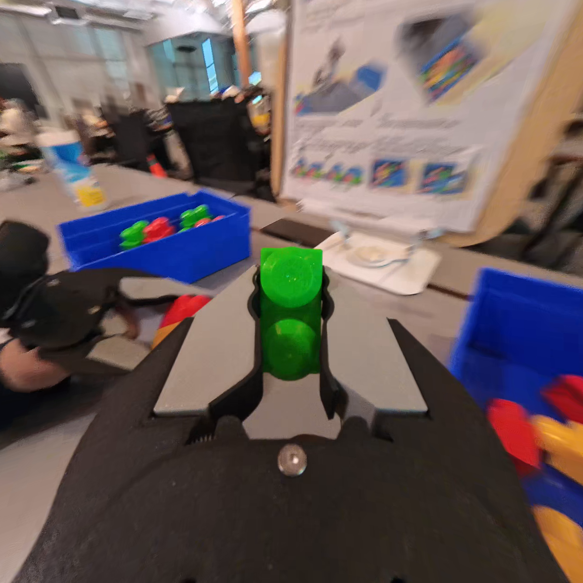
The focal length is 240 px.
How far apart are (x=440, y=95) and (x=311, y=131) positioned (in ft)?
0.538

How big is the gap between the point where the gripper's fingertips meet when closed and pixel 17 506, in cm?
30.7

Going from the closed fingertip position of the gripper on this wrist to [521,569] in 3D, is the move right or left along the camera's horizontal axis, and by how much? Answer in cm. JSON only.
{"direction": "right", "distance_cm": 3.5}

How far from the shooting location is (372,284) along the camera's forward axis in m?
0.427

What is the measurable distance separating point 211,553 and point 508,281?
340 mm

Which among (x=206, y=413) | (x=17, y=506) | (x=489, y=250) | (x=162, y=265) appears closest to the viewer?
(x=206, y=413)

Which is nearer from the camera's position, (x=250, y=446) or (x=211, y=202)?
(x=250, y=446)

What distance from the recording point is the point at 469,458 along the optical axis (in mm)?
54

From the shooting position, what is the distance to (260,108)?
117.87 inches

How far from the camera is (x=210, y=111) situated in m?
1.135

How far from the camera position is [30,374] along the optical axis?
22.0 centimetres

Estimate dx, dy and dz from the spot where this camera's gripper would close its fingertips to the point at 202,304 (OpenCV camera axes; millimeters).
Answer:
(-93, 28, 103)

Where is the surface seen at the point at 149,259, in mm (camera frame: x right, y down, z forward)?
(-217, -48, 373)

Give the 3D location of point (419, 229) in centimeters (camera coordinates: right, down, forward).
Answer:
(16.1, -7.8, 30.8)

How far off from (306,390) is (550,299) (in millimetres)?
273

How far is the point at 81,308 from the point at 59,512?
22.9cm

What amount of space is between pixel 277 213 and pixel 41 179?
1.333 meters

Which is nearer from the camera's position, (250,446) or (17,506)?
(250,446)

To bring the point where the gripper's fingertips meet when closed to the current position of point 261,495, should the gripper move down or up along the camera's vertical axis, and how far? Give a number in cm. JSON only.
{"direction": "down", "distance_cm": 5.2}

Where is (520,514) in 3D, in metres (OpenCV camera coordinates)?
(0.043, 0.042, 0.046)

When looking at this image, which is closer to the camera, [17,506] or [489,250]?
[17,506]

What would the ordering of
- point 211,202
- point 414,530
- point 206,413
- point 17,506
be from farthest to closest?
point 211,202 → point 17,506 → point 206,413 → point 414,530

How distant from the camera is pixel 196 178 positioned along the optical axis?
152.3 cm

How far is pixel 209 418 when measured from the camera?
0.063 meters

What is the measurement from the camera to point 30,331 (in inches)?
7.76

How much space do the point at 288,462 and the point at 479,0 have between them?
0.386m

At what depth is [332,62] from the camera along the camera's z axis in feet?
1.012
